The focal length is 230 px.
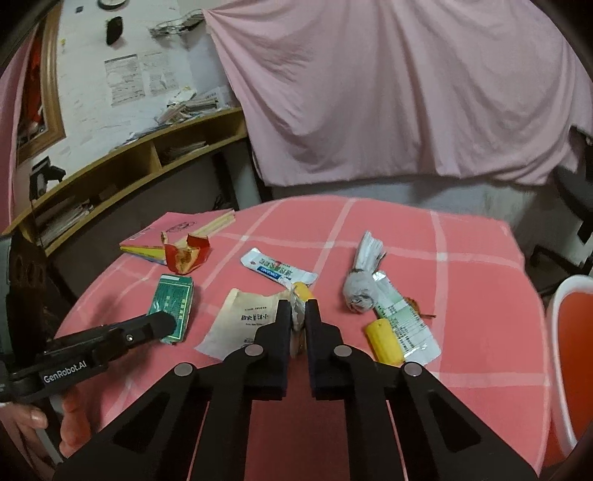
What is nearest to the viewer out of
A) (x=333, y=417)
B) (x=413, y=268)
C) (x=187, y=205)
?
(x=333, y=417)

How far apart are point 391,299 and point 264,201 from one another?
3.823 feet

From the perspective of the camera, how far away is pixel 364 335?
5.09 inches

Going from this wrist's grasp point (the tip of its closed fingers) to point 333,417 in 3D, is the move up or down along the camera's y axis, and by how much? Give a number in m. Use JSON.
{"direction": "down", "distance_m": 0.052}

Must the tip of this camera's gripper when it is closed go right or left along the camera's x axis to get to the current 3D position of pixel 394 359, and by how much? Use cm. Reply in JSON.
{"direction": "right", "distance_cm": 5.6}

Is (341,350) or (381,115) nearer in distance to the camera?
(341,350)

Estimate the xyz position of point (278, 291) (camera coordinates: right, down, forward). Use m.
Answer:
(-0.012, 0.037, 0.186)

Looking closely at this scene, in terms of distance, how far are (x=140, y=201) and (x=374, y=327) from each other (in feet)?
3.654

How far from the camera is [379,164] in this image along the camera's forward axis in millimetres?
842

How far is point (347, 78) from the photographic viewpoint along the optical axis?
2.242 ft

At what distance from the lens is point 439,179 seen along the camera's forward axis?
760 millimetres

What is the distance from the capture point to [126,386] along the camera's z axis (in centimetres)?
12.4

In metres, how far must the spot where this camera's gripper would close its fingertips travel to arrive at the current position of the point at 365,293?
0.044

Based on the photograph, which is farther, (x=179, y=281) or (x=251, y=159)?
(x=251, y=159)

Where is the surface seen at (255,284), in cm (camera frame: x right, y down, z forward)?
(-3.4, 3.3, 19.8)

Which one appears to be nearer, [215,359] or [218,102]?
[215,359]

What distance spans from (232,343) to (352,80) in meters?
0.924

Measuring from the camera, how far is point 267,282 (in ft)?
0.645

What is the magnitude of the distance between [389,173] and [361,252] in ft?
2.685

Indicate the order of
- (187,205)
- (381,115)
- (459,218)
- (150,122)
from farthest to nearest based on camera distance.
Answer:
1. (187,205)
2. (150,122)
3. (381,115)
4. (459,218)

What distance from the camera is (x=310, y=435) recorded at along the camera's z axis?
8.6 centimetres

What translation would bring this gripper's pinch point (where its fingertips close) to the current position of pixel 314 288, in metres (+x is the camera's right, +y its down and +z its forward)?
(0.015, -0.004, 0.047)

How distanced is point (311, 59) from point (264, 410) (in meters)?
1.030

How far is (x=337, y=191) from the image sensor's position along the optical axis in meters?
1.038

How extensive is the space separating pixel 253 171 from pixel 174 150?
0.471 m

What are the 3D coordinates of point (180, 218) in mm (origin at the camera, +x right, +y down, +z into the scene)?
(-217, -56, 398)

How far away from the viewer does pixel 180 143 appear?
0.837 meters
